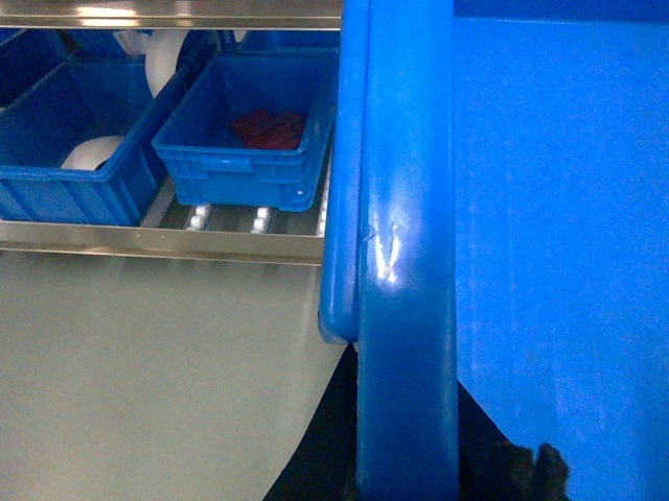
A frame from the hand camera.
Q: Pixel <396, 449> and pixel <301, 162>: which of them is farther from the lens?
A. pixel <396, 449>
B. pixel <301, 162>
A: B
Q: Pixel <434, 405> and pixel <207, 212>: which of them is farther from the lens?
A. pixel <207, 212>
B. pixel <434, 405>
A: A
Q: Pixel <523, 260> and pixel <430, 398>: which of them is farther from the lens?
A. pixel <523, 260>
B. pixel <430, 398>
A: A
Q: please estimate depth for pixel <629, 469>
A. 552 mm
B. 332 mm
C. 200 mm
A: C
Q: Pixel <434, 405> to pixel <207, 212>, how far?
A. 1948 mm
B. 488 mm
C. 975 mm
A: C
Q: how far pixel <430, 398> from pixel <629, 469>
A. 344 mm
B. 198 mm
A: B
